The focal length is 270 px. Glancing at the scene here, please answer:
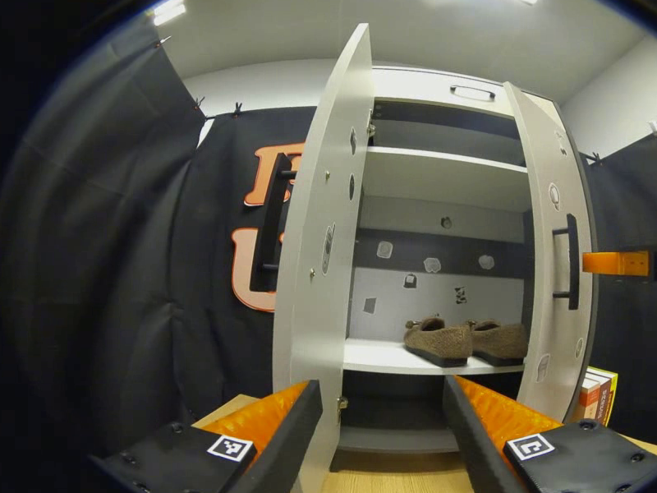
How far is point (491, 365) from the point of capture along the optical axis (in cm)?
37.5

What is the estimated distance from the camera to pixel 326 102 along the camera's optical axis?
22.2 cm

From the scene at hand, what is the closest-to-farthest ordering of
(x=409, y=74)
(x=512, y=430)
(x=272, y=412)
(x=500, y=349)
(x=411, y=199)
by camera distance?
(x=512, y=430)
(x=272, y=412)
(x=500, y=349)
(x=409, y=74)
(x=411, y=199)

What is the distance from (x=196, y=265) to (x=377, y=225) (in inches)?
27.70

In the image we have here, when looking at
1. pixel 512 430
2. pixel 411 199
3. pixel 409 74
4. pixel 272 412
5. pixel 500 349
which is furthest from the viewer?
pixel 411 199

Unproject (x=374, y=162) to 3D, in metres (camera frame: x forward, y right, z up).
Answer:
(0.569, 0.097, 0.221)

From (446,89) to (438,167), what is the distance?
0.249 metres

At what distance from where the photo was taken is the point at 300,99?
1.127 m

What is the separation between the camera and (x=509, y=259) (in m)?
0.654

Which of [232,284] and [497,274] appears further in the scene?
[232,284]

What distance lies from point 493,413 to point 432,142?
751 millimetres

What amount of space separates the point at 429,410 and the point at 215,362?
846 millimetres

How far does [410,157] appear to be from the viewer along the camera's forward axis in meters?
0.520

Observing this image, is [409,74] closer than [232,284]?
Yes

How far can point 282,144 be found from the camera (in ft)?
3.417

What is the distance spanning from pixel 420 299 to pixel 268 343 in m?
0.578

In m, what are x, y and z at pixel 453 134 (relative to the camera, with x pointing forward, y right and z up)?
(0.590, 0.318, 0.353)

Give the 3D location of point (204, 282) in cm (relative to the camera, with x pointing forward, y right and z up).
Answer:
(95.7, -50.1, -14.9)

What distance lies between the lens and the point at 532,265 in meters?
0.596

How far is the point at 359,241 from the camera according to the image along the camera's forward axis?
0.759 metres

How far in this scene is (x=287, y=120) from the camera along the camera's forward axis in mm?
1079

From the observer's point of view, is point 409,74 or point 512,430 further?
point 409,74

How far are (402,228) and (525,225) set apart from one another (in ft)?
1.319
